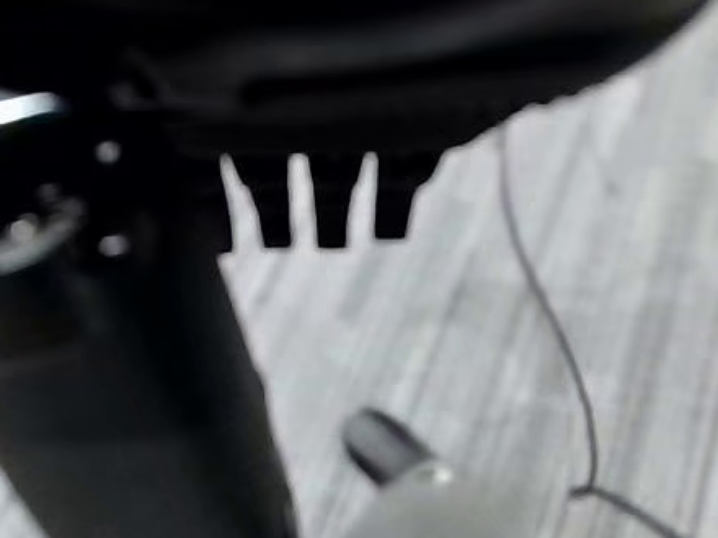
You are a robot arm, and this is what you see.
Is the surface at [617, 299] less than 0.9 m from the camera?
Yes
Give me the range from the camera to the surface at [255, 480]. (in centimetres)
Approximately 10.2 cm.
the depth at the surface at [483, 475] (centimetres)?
Around 60.1 cm.
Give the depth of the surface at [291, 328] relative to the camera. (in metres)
0.698 m, roughly.
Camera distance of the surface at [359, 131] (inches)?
About 2.9 in.
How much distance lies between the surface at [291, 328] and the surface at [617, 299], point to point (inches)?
Roughly 17.1 in in a straight line.
